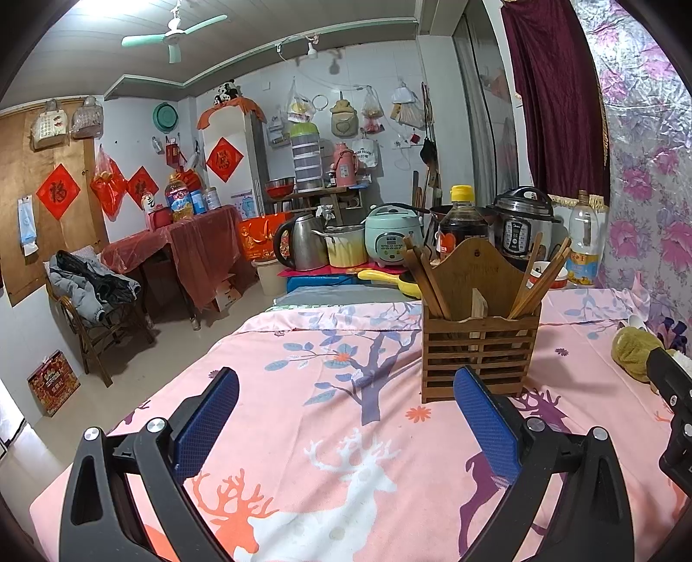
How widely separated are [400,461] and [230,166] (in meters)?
2.564

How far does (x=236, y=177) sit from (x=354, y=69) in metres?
1.525

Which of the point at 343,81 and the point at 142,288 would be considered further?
the point at 343,81

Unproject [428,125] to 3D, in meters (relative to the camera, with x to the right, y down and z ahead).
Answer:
(0.709, -1.472, 1.903)

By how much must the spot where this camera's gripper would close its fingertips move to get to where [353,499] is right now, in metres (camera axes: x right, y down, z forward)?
(0.006, 0.154, 0.061)

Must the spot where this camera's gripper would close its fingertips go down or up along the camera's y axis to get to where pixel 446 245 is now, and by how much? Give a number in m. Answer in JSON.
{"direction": "up", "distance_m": 0.103}

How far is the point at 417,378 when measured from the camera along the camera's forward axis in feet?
1.184

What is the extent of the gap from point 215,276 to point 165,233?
1.858ft

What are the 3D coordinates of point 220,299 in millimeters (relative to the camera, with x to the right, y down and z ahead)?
(-977, 41, 1891)

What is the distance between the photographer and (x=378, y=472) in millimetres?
220

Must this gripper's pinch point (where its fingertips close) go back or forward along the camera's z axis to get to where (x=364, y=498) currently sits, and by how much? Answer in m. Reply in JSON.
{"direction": "forward", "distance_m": 0.062}

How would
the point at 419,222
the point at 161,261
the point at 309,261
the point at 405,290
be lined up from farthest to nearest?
the point at 161,261, the point at 309,261, the point at 419,222, the point at 405,290

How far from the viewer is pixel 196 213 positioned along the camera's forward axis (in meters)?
1.605

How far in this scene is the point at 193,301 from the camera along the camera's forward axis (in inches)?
60.96

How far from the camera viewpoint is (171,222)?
1.378 metres

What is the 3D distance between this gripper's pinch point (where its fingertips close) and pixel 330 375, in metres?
0.275

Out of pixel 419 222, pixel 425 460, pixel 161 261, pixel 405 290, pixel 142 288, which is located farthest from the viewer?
pixel 142 288

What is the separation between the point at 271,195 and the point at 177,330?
1312 millimetres

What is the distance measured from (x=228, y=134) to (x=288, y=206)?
0.944 m

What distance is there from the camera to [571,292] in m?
0.495

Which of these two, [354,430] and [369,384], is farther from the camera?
[369,384]

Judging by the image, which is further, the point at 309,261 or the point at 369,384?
the point at 309,261

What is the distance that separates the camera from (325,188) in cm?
212.9

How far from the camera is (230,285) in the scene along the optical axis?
2.018 m

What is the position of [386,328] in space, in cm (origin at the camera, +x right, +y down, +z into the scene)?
(7.5, 6.6, 51.3)

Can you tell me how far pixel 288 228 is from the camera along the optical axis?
1021 mm

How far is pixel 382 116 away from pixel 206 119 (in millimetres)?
1694
